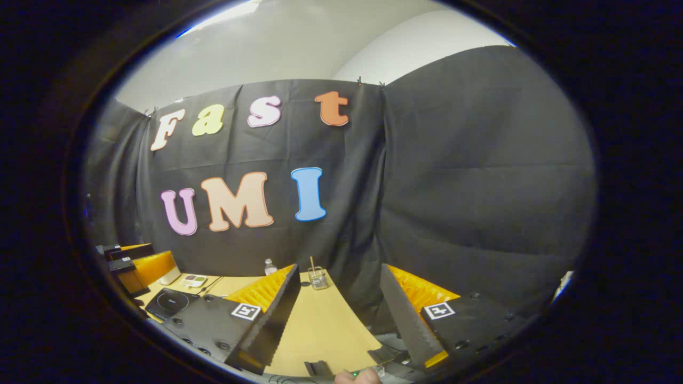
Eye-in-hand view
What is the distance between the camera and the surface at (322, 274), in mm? 713mm
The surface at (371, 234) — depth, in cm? 102.1cm
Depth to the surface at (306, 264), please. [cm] 89.4cm
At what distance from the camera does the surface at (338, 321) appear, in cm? 45.4cm
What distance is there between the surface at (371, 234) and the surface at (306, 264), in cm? 43.9cm
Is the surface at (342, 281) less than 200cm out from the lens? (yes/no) Yes
